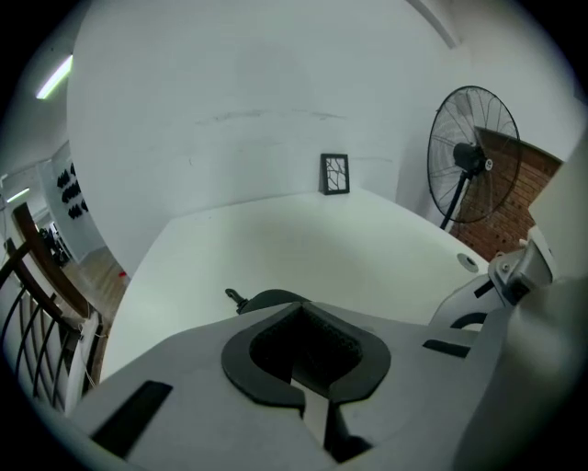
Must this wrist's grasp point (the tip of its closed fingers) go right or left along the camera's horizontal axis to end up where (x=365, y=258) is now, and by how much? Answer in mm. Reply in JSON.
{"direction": "right", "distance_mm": 121}

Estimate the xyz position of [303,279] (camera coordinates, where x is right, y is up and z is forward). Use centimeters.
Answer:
(1.0, -7.1, 21.3)

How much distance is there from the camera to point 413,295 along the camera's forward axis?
0.174 meters

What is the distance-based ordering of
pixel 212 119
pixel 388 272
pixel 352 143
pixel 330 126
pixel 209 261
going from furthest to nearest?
pixel 352 143
pixel 330 126
pixel 212 119
pixel 209 261
pixel 388 272

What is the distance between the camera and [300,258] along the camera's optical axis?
0.252 meters

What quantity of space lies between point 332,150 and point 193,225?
53.6cm

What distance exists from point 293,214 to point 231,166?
0.257m

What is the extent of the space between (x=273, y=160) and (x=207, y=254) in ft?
1.151

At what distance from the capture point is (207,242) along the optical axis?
0.937 feet

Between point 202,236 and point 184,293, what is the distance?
16.3 cm

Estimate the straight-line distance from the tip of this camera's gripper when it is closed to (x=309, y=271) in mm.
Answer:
117

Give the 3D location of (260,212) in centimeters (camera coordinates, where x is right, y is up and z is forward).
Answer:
(-11.0, 6.6, 40.1)

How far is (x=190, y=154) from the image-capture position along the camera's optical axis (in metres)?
0.324

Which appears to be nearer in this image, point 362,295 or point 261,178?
point 362,295

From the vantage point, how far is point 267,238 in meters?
0.299

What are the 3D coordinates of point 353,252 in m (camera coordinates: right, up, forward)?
(0.109, -0.036, 0.260)

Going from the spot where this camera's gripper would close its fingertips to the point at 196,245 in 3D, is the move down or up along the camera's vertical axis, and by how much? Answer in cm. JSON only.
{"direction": "up", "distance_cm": 2.9}

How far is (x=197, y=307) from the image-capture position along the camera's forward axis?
163mm

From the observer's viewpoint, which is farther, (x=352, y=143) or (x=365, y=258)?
(x=352, y=143)

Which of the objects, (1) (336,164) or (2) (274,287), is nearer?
(2) (274,287)

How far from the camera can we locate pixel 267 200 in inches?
18.60

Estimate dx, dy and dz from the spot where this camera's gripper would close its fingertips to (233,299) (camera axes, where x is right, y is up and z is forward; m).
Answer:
(-0.100, -0.041, 0.070)

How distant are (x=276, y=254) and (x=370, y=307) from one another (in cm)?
18.2

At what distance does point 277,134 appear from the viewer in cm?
38.7

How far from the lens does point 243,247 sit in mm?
273

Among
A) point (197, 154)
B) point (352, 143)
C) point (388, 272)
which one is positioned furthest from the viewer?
point (352, 143)

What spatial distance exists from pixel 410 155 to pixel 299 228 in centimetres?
82.3
